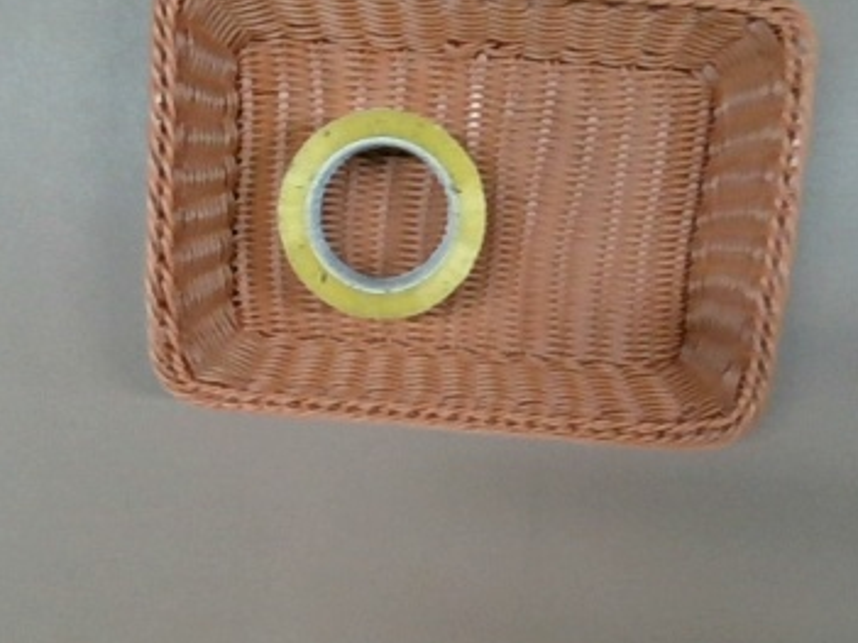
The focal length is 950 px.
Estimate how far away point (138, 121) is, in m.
0.556
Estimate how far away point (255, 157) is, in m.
0.555
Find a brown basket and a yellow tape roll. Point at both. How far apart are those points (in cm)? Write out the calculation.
Brown basket: at (629, 111), depth ≈ 54.7 cm
Yellow tape roll: at (416, 292), depth ≈ 51.9 cm
Gap across the image ≈ 16.4 cm
Depth gap = 54.7 - 51.9 = 2.8 cm
Straight-line distance = sqrt(gap across the image^2 + depth gap^2) = sqrt(16.4^2 + 2.8^2) = 16.6 cm
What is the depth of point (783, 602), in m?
0.614
